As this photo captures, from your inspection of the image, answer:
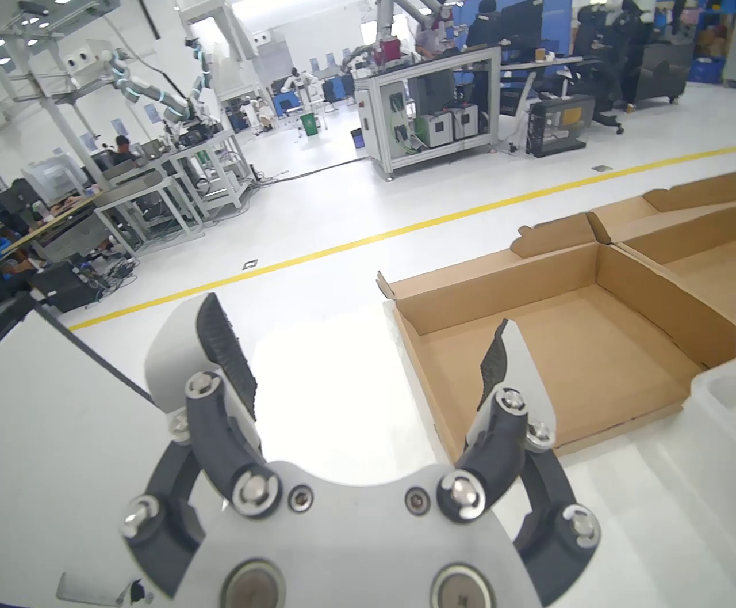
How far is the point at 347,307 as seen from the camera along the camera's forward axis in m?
1.62

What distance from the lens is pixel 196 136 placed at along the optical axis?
120.50 inches

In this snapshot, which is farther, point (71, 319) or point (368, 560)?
point (71, 319)

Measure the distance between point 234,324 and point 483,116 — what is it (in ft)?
10.23

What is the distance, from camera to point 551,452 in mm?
78

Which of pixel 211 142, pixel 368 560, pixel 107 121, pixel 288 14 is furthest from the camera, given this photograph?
pixel 288 14

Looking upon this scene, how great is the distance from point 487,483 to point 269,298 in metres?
1.92

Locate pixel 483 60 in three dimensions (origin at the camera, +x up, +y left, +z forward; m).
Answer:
(2.231, -1.122, 2.338)

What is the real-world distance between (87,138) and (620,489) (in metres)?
5.40

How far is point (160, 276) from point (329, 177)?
2229 mm

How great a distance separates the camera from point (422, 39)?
8.695 ft

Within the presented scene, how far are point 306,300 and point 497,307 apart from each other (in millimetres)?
1466

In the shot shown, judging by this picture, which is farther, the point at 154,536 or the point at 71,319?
the point at 71,319

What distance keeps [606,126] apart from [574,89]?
0.59 metres

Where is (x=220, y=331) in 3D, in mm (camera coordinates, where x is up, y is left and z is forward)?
(-9, 51, 100)

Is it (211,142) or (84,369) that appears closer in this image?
(84,369)

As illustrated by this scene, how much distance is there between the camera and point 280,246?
2.40 m

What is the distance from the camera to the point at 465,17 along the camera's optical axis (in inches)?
107.16

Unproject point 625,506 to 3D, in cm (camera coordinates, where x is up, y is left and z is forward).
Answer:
(-17.3, -23.3, 21.5)

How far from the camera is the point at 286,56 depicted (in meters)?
5.50

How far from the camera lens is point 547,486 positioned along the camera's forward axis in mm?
71

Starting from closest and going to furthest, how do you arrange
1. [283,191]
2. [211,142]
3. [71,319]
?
[71,319], [211,142], [283,191]

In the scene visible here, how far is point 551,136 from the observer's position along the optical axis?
2.39m
